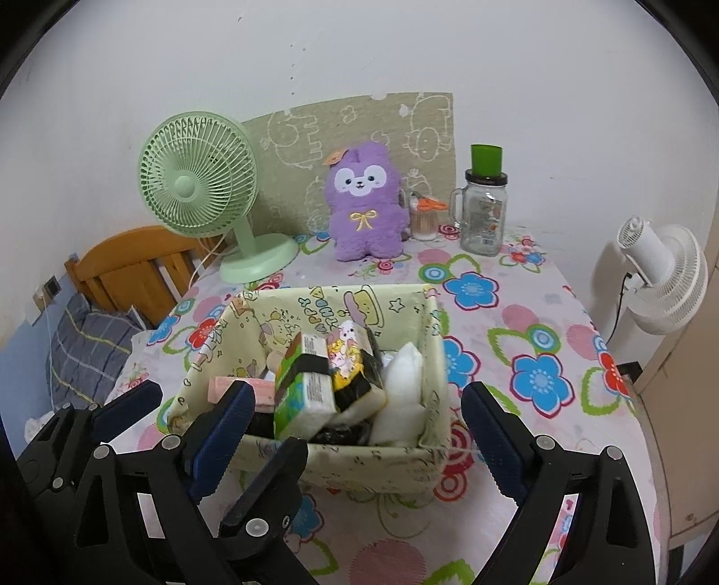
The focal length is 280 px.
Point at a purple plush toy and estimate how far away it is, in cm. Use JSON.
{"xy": [368, 220], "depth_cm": 44.0}
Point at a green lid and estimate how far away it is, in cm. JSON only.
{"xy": [485, 155], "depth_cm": 34.2}
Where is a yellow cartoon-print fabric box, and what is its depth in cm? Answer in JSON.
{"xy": [260, 321], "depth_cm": 28.3}
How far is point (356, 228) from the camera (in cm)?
44.5
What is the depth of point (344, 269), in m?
0.462
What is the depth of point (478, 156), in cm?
35.1
